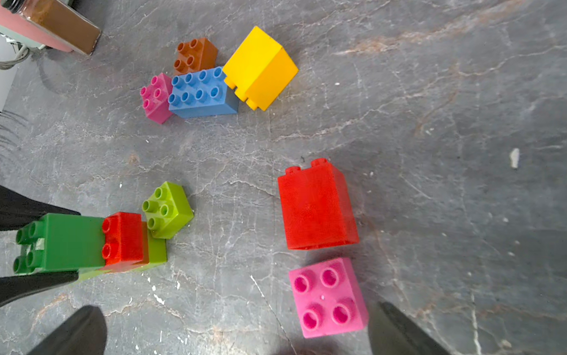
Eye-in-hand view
The tall red brick at (316, 207) has a depth from the camera of 15.6 centimeters.
The depth gap between the pink brick at (325, 297) and the farther yellow brick at (261, 68) is 2.9 centimeters.
When the spot at pixel (104, 162) and the orange brick at (195, 55) are compared by camera distance, the farther is the spot at pixel (104, 162).
The camera is separated from the blue brick at (204, 92) by 21.8 centimeters.
The camera sees the spot at pixel (165, 225) at a depth of 21.4 centimeters.
Comparing the spot at pixel (106, 104) and the spot at pixel (301, 253), the smaller distance from the camera belongs to the spot at pixel (301, 253).
The z-distance from the camera to the spot at pixel (414, 58) is 18.2 centimeters.
